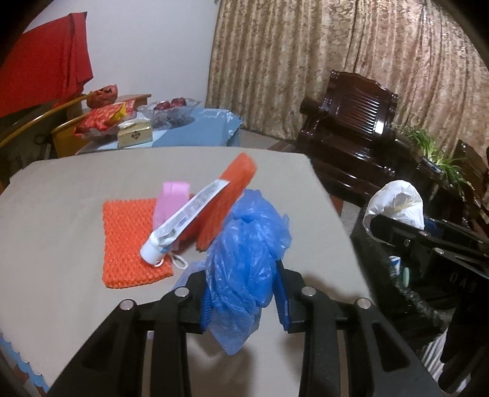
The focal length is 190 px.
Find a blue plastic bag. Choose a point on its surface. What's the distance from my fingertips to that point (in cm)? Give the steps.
Where the fingertips would meet: at (244, 256), depth ≈ 13.1 cm
Blue plastic bag: at (255, 237), depth ≈ 9.4 cm
Ahead = object depth - fingertip depth = 9.4 - 13.1 = -3.7 cm
Right of the fingertips ≈ 0.6 cm
Down from the fingertips ≈ -2.0 cm
Distance = √(ahead² + right² + down²) = √((-3.7)² + 0.6² + (-2.0)²) = 4.2 cm
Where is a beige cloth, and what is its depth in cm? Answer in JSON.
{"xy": [275, 51], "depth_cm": 153.0}
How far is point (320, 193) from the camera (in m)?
0.398
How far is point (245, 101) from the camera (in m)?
2.035
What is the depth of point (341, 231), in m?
0.310
